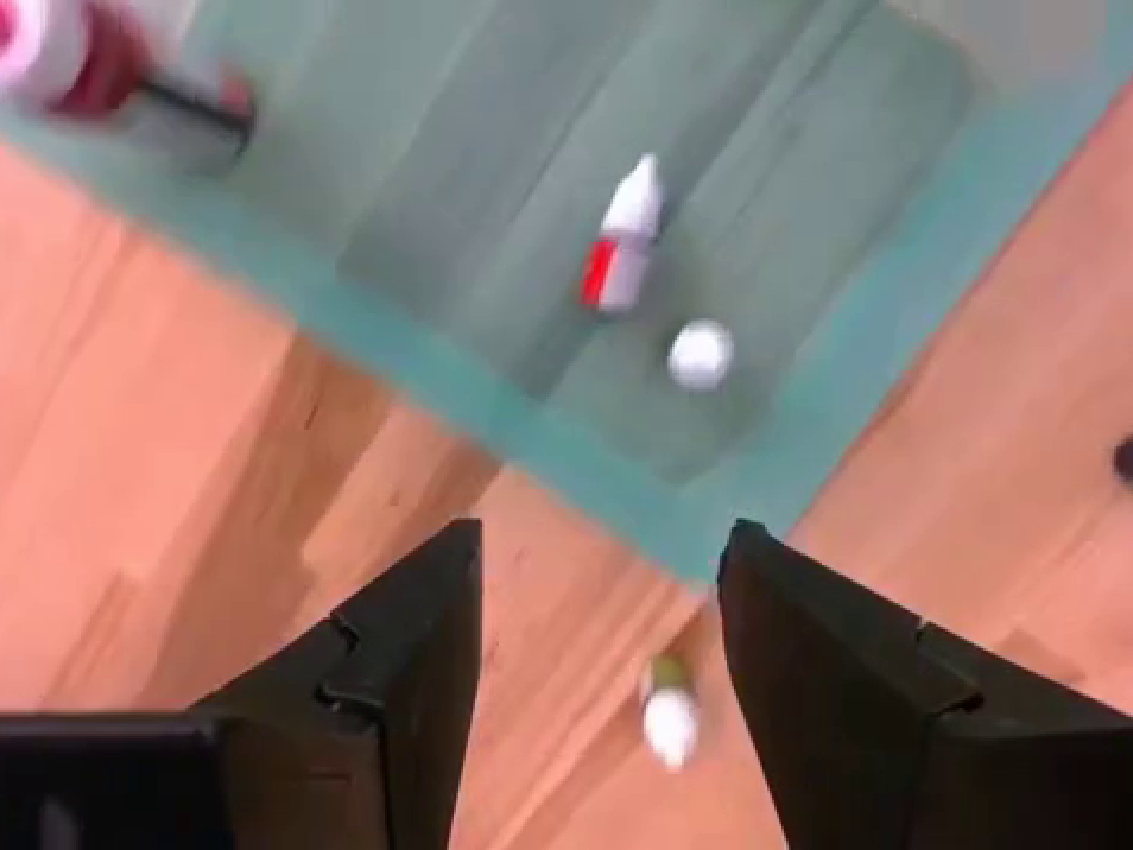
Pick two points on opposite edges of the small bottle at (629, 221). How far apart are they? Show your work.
True size: about 5.0 cm
Edge pixels: (604, 311), (648, 156)
Size in the image = sqrt((648 - 604)^2 + (311 - 156)^2) = 161 px
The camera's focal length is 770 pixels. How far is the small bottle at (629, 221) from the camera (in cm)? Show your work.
Distance = focal length * true size / size in the image = 770 * 5.0 / 161 = 23.9 cm
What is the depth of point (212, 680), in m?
0.303
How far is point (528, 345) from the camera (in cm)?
26.7
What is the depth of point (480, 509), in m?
0.279
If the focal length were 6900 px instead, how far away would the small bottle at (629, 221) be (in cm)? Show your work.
Distance = focal length * true size / size in the image = 6900 * 5.0 / 161 = 214.3 cm
